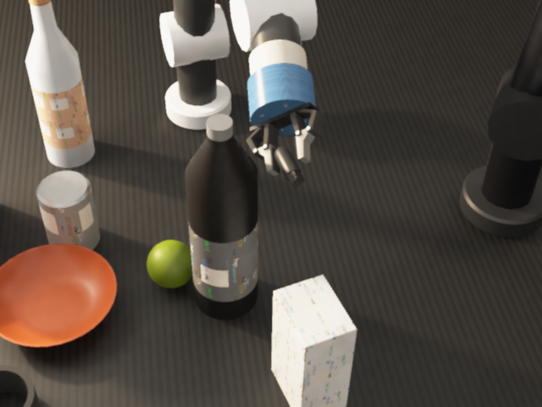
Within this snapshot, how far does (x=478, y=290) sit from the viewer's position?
1.19 metres

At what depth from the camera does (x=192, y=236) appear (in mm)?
1062

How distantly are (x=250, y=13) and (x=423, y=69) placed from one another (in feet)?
1.92

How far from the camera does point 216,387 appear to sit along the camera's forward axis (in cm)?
107.5

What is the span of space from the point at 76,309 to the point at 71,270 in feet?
0.22

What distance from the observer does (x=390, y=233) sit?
1.27 metres

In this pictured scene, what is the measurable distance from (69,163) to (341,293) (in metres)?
0.49

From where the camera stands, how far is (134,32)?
1634 millimetres

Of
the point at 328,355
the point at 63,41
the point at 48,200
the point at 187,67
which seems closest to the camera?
the point at 328,355

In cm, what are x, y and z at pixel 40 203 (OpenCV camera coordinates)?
(-31.8, 0.1, 116.2)

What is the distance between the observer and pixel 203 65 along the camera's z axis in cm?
136.7

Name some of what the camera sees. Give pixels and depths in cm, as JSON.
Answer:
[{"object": "plug", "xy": [289, 166], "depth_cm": 99.7}, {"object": "bottle", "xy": [223, 223], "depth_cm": 101.5}]

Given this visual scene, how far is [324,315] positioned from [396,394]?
19.0 cm

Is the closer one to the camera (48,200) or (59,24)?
(48,200)

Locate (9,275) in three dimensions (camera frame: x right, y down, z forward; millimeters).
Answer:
(-362, 99, 1172)

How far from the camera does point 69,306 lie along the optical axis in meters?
1.16

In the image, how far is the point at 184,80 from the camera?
1.39m

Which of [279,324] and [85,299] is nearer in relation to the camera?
[279,324]
